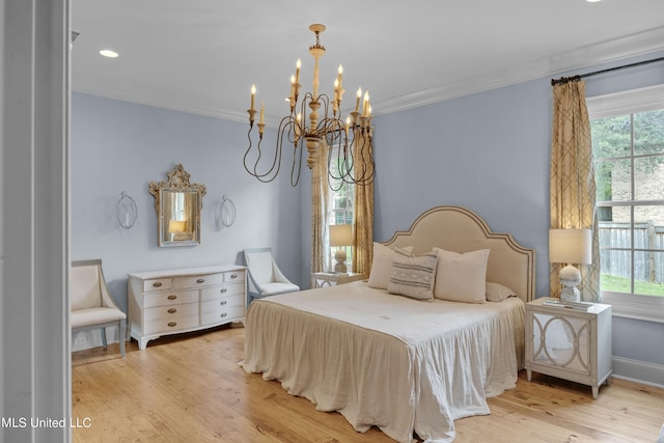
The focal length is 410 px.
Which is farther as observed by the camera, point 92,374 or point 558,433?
point 92,374

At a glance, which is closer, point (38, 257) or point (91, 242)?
point (38, 257)

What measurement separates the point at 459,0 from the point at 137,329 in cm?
419

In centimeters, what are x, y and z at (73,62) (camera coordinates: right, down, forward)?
(-231, -142, 370)

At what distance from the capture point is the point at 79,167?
4.19 meters

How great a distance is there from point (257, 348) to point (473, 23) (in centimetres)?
305

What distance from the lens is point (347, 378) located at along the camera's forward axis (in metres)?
2.79

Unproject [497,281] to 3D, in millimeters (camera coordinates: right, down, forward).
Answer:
(1572, 571, 3932)

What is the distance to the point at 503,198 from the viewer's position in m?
4.00

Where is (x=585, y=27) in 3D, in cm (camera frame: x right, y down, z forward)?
(185, -142, 302)

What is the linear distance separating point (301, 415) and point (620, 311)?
8.84 feet

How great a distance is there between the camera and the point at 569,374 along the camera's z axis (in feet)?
10.2

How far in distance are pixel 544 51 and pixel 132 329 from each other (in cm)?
480

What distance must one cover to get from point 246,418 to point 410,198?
294 cm

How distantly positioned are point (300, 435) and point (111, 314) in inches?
92.3

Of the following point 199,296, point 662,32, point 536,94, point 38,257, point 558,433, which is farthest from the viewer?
point 199,296

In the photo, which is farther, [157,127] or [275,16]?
[157,127]

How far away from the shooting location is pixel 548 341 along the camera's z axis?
3.24m

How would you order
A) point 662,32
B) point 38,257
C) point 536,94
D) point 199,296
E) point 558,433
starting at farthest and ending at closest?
1. point 199,296
2. point 536,94
3. point 662,32
4. point 558,433
5. point 38,257

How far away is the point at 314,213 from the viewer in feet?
19.2

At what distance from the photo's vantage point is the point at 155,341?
14.7 feet

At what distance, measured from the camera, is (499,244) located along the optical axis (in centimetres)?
396

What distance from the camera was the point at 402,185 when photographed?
4836mm
